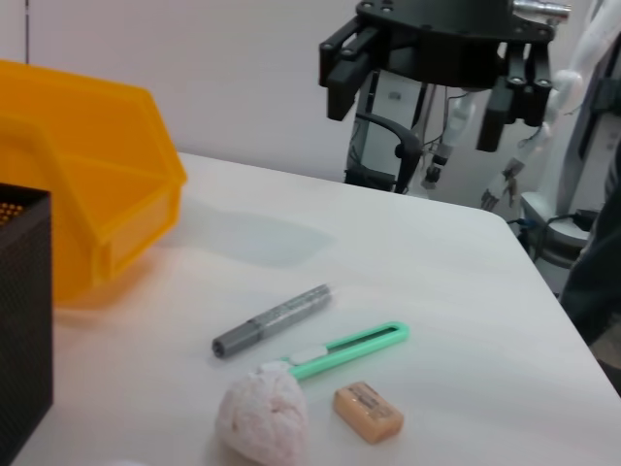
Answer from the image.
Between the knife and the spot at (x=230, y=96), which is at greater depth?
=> the spot at (x=230, y=96)
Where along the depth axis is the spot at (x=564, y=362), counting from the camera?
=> 41.0 centimetres
